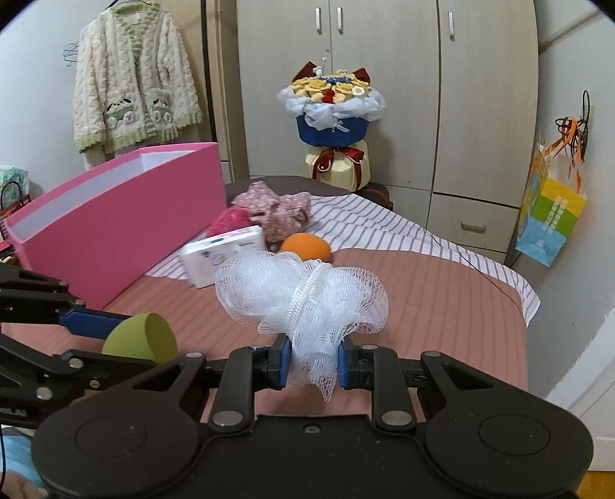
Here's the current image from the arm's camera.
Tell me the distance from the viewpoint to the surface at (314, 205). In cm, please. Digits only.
41.1

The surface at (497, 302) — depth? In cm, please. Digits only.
24.8

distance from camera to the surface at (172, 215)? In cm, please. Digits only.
31.4

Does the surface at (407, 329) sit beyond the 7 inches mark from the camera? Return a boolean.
true

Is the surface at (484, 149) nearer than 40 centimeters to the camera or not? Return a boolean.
false

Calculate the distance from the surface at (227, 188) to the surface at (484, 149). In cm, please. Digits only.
79.7

